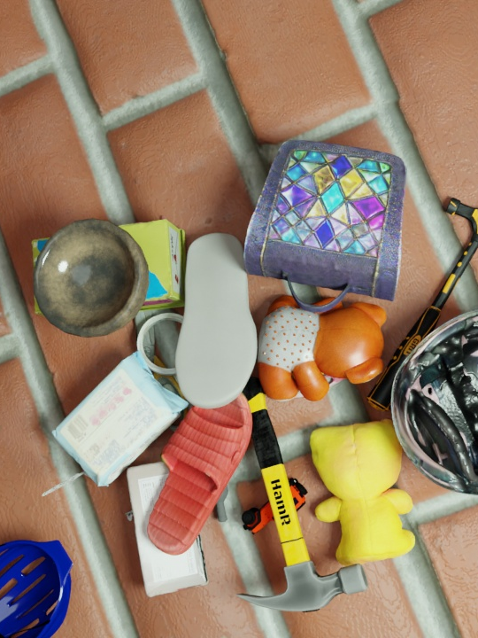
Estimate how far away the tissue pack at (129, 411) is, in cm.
117.0
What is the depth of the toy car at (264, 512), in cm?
113.9
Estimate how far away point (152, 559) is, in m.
1.132
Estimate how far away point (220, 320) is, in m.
1.119
